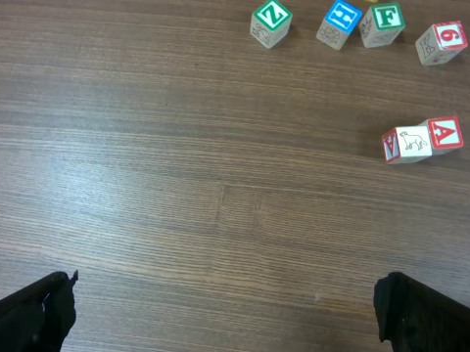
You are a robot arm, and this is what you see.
Estimate how far the red-faced cube seen at (444, 127) sits to the left or right of the gripper tips. Report lengths in centimeters. A rough figure will do. Right by 20 cm
Along the approach direction, how far is the pale wooden cube seen at (407, 148) past the fingertips, in centimeters? A rough figure will do. ~20 cm
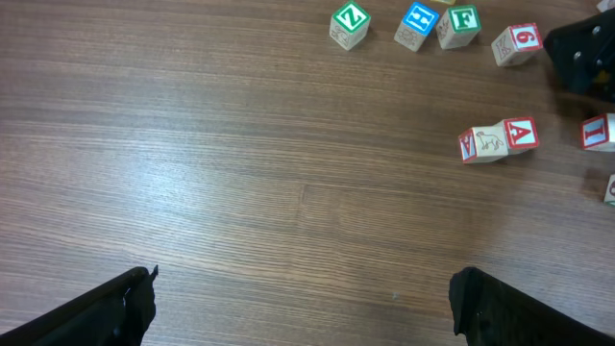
Estimate how far the pale picture cube seen at (419, 20) sits to the left or right of the gripper tips. Report lengths in centimeters. A rough figure will do. Right by 11 cm
Along the approach direction, how far is the red-faced cube seen at (599, 126) past the fingertips, in centimeters? A rough figure will do. ~22 cm
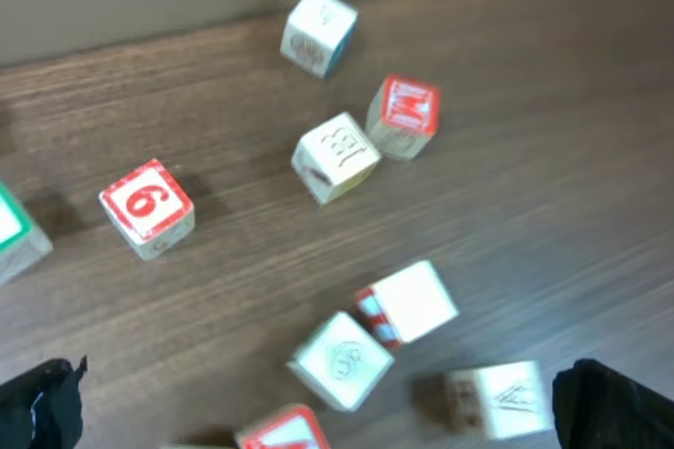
Estimate how far the red-faced cube seen at (403, 114) sits to the left or right of the gripper tips. Report lengths in centimeters. A rough figure will do. Right by 4 cm
Along the approach direction, how far is the red-faced cube seen at (403, 114) past the fingertips, in centimeters? A rough figure will do. ~19 cm
